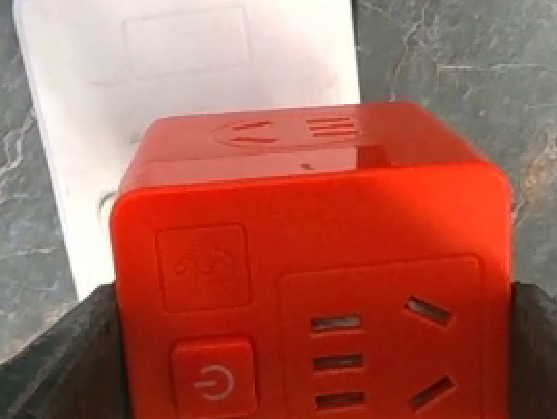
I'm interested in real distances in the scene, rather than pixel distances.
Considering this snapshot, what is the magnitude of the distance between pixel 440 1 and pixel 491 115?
36mm

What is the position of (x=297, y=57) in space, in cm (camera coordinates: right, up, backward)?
(0.5, 3.6, -21.3)

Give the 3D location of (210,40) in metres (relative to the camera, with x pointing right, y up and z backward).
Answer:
(-0.016, 0.040, -0.211)

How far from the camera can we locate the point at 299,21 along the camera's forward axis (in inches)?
8.30

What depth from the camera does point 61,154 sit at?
0.721 ft

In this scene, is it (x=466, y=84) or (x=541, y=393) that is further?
(x=466, y=84)

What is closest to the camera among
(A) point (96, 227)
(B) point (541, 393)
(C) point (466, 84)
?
(B) point (541, 393)

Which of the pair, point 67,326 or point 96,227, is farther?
point 96,227

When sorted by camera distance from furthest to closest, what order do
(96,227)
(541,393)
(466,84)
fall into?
(466,84) → (96,227) → (541,393)

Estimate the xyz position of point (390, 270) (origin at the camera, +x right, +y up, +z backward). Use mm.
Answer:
(16, -9, -129)

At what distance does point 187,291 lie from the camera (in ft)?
0.42

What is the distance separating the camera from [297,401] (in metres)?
0.13

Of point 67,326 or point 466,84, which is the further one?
point 466,84

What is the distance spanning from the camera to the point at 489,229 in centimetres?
12.9

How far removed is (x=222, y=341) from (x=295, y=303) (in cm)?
1.2

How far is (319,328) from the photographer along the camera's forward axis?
131mm

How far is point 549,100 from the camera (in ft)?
0.82

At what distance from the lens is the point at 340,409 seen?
0.443 ft

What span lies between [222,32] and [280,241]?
0.316 ft

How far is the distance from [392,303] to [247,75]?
0.10m

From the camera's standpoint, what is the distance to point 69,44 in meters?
0.21

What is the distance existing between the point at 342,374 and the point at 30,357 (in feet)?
0.15

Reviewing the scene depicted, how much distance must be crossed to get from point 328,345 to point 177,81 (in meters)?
0.10
